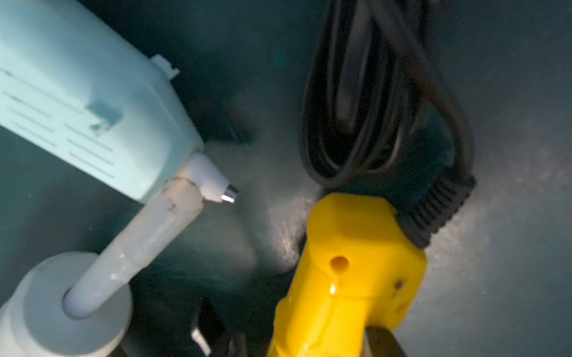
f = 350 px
(1) Estimate the distance from the camera to point (41, 9).
(A) 40 mm
(B) 74 mm
Solution: (B)
(2) I want to know how far the yellow handle at (339, 296) is from the camera.
(A) 291 mm
(B) 87 mm
(C) 159 mm
(D) 532 mm
Solution: (B)
(3) I wonder if point (381, 112) is further away from the camera than point (519, 287).
(A) No
(B) Yes
Solution: (A)
(4) camera distance: point (104, 186) less than point (260, 160)?
(A) Yes
(B) No
Solution: (B)
(5) depth from camera for point (31, 13)
(A) 44 mm
(B) 73 mm
Solution: (B)
